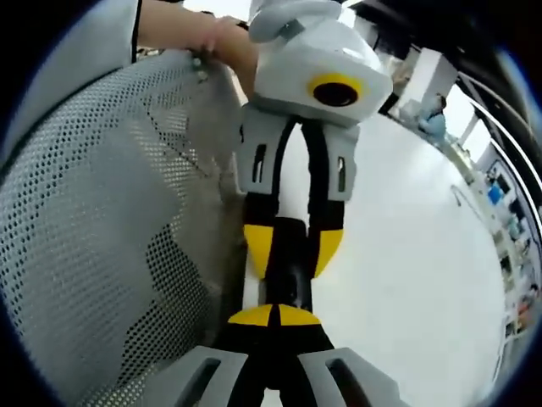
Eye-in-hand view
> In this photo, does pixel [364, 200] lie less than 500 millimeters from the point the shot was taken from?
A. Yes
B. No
A. Yes
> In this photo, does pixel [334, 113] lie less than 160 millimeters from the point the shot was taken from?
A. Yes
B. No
A. Yes
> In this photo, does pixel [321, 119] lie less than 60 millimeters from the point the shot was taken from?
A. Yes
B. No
B. No
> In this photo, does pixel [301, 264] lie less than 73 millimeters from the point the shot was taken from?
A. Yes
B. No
B. No
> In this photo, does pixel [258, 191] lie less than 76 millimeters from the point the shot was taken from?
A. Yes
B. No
B. No
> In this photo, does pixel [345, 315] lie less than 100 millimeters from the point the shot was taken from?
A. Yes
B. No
B. No
